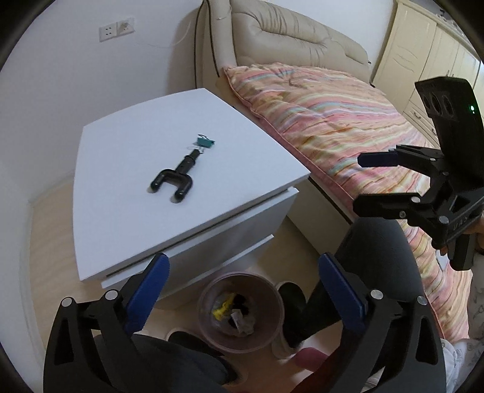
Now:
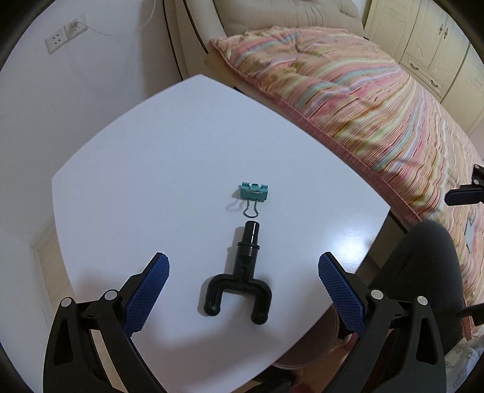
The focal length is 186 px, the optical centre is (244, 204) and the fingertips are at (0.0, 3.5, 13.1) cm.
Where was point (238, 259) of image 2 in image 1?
[181, 163]
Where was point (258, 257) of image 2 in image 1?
[194, 168]
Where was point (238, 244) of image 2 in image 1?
[184, 157]
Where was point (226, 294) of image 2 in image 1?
[166, 184]
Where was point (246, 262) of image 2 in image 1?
[184, 164]
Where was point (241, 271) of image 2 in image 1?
[179, 167]
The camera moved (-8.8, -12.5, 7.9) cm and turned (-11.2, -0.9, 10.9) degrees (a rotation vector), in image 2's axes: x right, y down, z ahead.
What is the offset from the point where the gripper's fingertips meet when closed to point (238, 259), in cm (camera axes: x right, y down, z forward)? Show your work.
Match in image 1: (181, 163)
Lens distortion: small
With the camera's turn undone = (181, 163) rotated by (11.2, 0.9, -10.9) degrees = (170, 137)
Shift in y = 137 - 259 = -122 px
Pixels from centre = 137 - 204 = -67 px
Depth = (focal length * move down - pixels from centre * move ahead) / shift = (186 * (-12.5) - (-67) * 7.9) / (-122) = (-2325 - (-529.3)) / (-122) = -1795.7 / (-122) = 14.7 cm
Right of the camera = (x - centre x) * depth / focal length = (238 - 244) * 14.7 / 186 = -0.5 cm
Down from the camera = (y - centre y) * depth / focal length = (259 - 204) * 14.7 / 186 = 4.3 cm
Offset = (right, down, depth) - fingertips = (-0.5, 4.3, 14.7) - (0.0, 3.5, 13.1) = (-0.5, 0.8, 1.6) cm
Would the fingertips close on that exact spot? maybe
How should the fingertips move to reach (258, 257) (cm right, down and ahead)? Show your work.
Match in image 1: (194, 168)
Lens distortion: small
With the camera's turn undone = (194, 168) rotated by (11.2, 0.9, -10.9) degrees = (185, 139)
Shift in y = 139 - 257 = -118 px
Pixels from centre = 139 - 204 = -65 px
Depth = (focal length * move down - pixels from centre * move ahead) / shift = (186 * (-12.5) - (-65) * 7.9) / (-118) = (-2325 - (-513.5)) / (-118) = -1811.5 / (-118) = 15.4 cm
Right of the camera = (x - centre x) * depth / focal length = (258 - 244) * 15.4 / 186 = 1.2 cm
Down from the camera = (y - centre y) * depth / focal length = (257 - 204) * 15.4 / 186 = 4.4 cm
Offset = (right, down, depth) - fingertips = (1.2, 4.4, 15.4) - (0.0, 3.5, 13.1) = (1.2, 0.9, 2.3) cm
Would the fingertips close on that exact spot? no
